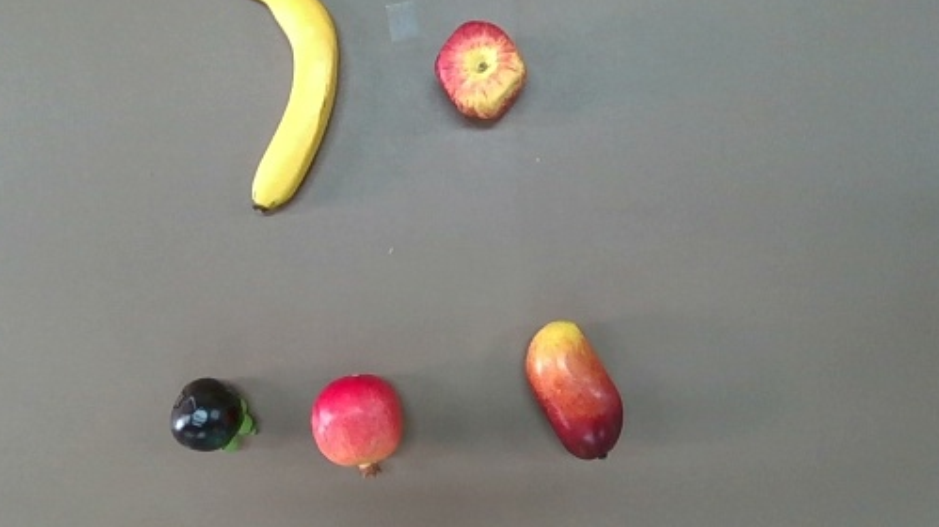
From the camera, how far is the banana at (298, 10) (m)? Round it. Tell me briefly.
Looking through the camera, the banana at (298, 10) is about 0.58 meters away.
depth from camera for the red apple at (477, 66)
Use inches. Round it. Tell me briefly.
The red apple at (477, 66) sits 22 inches from the camera.
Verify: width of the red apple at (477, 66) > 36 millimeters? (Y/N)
Y
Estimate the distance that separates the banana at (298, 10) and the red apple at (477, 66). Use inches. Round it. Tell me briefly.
Going straight from the banana at (298, 10) to the red apple at (477, 66) covers 6 inches.
